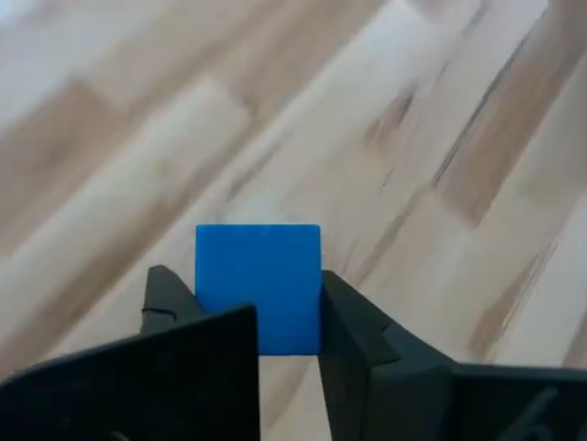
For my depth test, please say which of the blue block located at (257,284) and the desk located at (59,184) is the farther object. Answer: The desk
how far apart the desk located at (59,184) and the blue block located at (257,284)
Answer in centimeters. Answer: About 13.9 centimeters
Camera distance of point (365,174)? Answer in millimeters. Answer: About 230 millimeters
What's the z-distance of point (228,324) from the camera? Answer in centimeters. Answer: About 5.7 centimeters
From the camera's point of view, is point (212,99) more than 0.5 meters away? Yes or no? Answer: No
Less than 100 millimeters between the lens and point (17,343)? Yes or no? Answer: No
